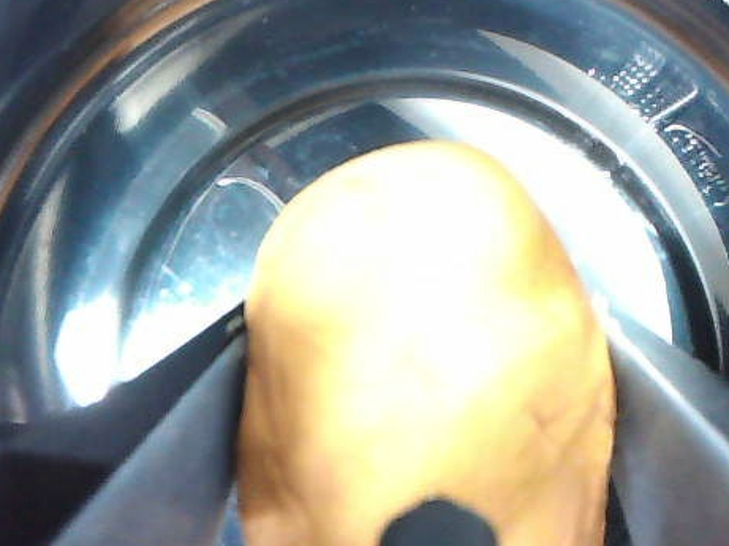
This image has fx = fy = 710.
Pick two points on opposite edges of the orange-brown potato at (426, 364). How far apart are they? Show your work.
True size: about 5.1 cm
Opposite edges: (426, 141), (426, 497)
Size in pixels = 497 - 141 = 356 px
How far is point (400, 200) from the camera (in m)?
0.10
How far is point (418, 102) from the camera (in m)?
0.18
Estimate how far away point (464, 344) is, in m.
0.09
